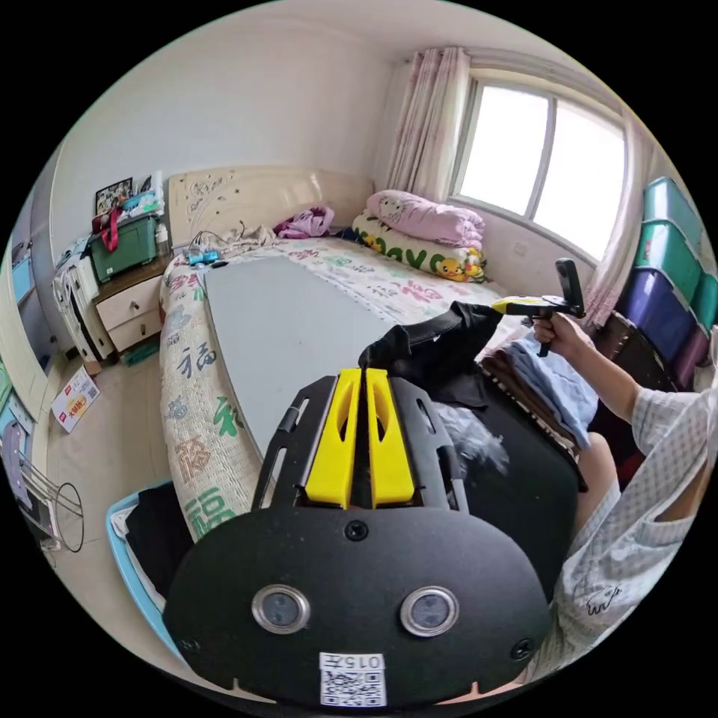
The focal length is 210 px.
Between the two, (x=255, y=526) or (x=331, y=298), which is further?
(x=331, y=298)

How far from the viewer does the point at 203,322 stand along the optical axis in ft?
1.663

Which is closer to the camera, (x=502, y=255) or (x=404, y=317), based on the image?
(x=404, y=317)

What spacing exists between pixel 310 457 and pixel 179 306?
0.830m

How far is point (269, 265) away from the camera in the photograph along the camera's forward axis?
2.808 feet

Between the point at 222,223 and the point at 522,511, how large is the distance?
1985 mm

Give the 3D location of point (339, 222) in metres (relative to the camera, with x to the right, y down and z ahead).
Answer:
(-0.220, -1.324, 1.685)

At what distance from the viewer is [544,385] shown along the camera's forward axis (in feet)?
1.339

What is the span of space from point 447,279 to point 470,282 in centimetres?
23.3

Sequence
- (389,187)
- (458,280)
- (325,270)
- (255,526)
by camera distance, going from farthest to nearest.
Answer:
(389,187) → (458,280) → (325,270) → (255,526)

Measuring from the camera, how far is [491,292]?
1.167 m

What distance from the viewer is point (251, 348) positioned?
43.8 cm

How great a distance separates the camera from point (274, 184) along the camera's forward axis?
1193mm

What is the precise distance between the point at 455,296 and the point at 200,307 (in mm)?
1039

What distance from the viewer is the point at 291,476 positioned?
0.063 meters

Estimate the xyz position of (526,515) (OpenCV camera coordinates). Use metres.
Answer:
(0.275, 0.252, 0.231)

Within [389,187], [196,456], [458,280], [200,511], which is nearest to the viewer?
[200,511]

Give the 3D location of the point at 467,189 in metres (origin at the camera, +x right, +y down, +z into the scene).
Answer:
(0.939, -1.579, 1.354)

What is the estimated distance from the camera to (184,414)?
30.9cm

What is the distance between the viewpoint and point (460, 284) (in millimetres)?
1110

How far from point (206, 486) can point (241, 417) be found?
0.431 ft

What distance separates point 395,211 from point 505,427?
138.8cm

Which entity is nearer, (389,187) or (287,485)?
(287,485)
